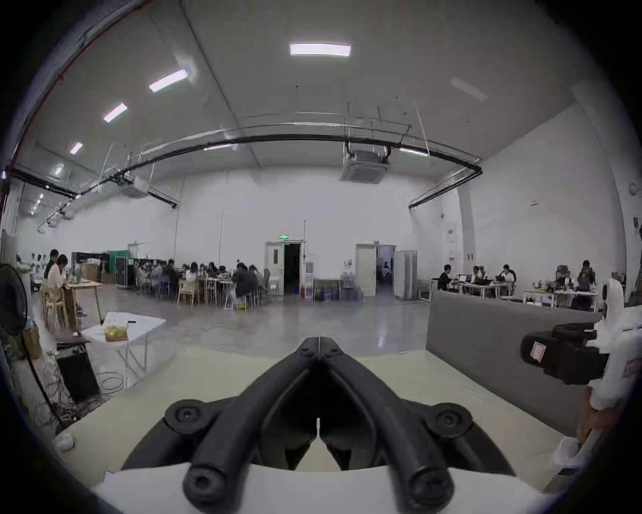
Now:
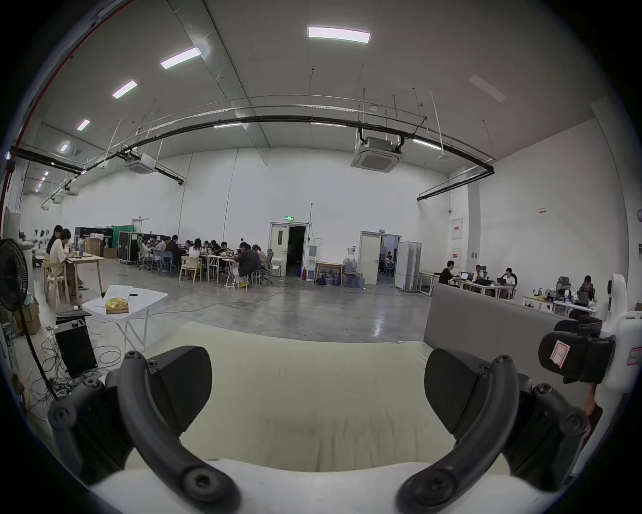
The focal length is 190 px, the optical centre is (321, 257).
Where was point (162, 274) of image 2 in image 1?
[160, 299]
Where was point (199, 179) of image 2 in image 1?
[193, 202]
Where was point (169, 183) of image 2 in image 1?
[163, 207]
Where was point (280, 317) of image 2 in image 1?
[281, 336]
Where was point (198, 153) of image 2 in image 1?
[190, 176]
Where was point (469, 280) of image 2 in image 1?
[468, 282]
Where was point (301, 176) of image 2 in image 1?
[293, 194]
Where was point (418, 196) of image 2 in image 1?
[409, 204]
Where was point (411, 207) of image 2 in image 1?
[403, 215]
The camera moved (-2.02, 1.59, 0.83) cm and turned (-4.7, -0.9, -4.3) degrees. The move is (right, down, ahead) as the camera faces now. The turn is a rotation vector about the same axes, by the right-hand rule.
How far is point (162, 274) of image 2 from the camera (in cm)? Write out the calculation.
Same point in image 1: (160, 299)
Lens distortion: too large to triangulate
Depth ≈ 460.2 cm
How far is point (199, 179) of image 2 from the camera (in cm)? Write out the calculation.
Same point in image 1: (193, 202)
Lens distortion: too large to triangulate
Depth ≈ 686.7 cm
